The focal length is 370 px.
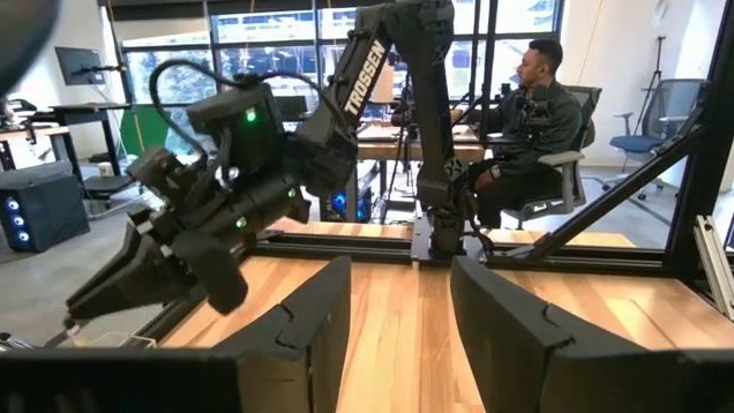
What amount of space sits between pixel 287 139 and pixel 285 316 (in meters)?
0.324

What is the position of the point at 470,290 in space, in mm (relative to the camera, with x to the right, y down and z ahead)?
(25, 20, 90)

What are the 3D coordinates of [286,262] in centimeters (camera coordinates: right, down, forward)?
(-14.2, 10.0, 66.4)

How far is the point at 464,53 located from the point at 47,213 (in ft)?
11.836

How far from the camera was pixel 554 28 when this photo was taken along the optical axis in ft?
12.130

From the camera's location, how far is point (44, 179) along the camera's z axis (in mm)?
2697

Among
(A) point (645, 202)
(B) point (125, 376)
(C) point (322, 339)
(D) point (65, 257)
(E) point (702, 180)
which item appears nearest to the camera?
(B) point (125, 376)

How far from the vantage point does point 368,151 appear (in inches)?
73.60

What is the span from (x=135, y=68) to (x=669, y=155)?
4986mm

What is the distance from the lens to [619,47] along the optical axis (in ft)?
11.035

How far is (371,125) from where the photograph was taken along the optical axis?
2454 millimetres

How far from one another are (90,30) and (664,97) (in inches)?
220.95

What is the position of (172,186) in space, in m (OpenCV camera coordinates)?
(-0.157, -0.016, 0.302)

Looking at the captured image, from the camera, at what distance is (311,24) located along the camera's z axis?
12.878 feet

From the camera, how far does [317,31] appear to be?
12.744 feet

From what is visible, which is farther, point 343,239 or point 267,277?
point 343,239

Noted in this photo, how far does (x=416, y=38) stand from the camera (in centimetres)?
46.9

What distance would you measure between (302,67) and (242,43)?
2.417 ft

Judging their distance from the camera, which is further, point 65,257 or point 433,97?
point 65,257

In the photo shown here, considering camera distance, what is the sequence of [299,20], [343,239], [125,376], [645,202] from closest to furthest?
1. [125,376]
2. [343,239]
3. [645,202]
4. [299,20]

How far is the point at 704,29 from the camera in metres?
3.031

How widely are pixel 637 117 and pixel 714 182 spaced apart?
3.592m

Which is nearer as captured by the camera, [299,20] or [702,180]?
[702,180]
